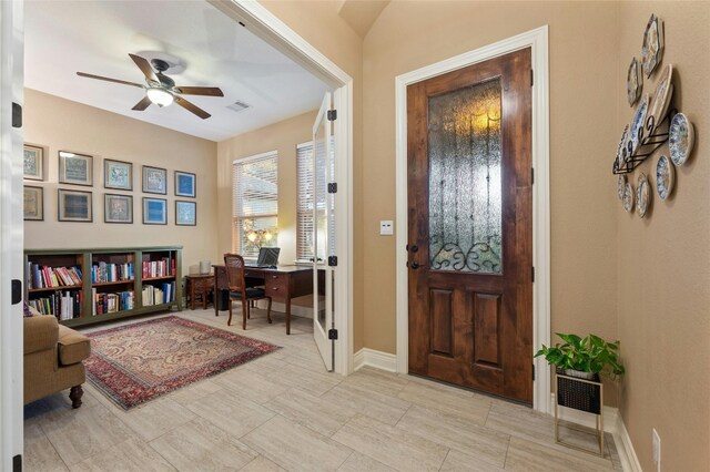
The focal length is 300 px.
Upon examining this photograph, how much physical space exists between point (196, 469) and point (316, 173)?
7.94ft

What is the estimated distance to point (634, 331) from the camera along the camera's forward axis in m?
1.45

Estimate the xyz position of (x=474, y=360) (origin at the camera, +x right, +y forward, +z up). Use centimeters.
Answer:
(87, 221, -91)

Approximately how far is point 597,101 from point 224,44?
3023 millimetres

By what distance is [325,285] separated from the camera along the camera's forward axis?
9.61 feet

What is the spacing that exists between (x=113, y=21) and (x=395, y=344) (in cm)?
359

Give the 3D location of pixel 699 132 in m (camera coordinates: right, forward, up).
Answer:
(1.00, 0.88, 0.30)

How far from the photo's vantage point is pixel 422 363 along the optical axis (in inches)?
95.5

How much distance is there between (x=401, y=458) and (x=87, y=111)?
5.45 metres

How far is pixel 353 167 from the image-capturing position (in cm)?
255

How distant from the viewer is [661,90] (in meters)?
1.05

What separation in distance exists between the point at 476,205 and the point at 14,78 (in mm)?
2357

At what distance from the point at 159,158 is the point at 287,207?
2.24 m

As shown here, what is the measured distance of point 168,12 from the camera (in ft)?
8.04

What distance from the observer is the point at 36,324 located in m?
1.86

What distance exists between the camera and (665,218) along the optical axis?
1.12 m

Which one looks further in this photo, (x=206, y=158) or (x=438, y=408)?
(x=206, y=158)

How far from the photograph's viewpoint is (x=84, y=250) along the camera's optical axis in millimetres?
3852

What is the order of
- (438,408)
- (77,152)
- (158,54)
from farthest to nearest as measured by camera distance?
(77,152), (158,54), (438,408)

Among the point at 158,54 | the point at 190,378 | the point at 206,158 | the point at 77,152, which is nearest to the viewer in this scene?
the point at 190,378

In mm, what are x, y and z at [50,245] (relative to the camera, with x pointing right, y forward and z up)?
(-3822, 3807, -118)

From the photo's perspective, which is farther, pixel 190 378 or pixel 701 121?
pixel 190 378

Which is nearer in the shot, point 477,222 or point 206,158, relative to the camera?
point 477,222
